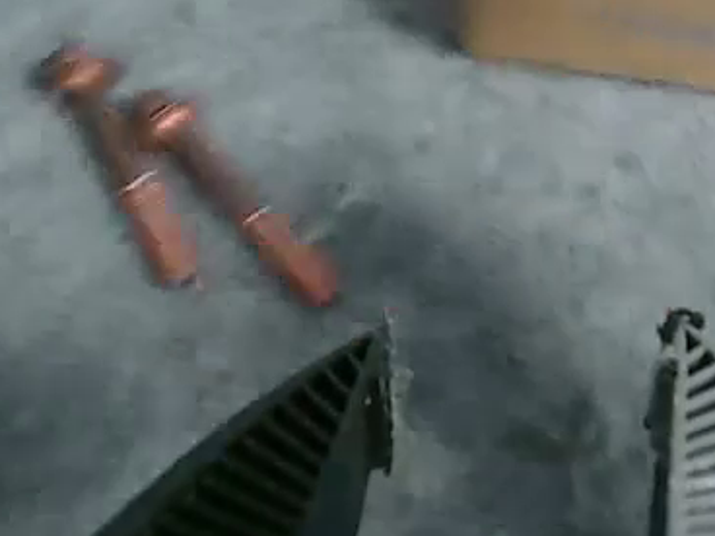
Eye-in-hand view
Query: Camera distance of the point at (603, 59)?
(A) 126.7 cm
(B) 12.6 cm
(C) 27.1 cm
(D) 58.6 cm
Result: C
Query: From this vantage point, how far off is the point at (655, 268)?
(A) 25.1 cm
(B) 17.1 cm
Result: A
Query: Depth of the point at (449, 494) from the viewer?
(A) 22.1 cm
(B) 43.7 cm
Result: A
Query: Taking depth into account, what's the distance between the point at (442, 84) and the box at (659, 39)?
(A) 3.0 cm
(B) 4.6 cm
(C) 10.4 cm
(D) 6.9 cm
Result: D
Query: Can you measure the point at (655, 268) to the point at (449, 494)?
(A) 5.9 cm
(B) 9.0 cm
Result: B
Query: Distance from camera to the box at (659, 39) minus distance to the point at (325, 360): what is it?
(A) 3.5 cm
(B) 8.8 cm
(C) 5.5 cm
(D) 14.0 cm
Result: D
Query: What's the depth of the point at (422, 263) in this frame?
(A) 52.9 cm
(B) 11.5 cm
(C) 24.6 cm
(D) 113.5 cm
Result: C
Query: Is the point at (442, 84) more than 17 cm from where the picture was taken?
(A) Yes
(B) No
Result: A
